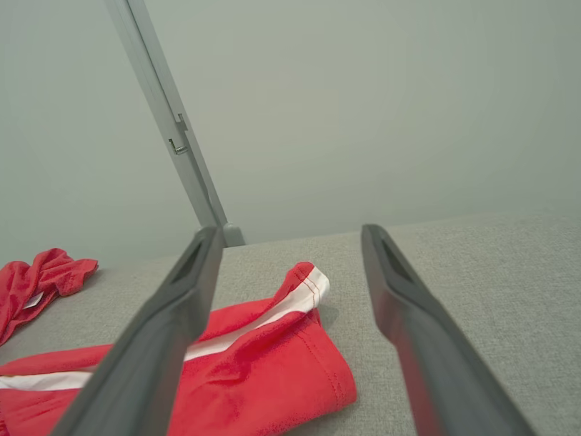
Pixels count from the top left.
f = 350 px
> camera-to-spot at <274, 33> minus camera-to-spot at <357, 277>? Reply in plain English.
The spot at <274, 33> is 21.9 centimetres farther back.
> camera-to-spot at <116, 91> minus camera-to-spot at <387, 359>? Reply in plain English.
The spot at <116, 91> is 39.4 centimetres farther back.
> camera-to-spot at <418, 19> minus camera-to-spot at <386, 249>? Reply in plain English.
The spot at <418, 19> is 42.4 centimetres farther back.
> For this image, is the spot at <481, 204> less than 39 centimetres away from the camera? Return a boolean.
False
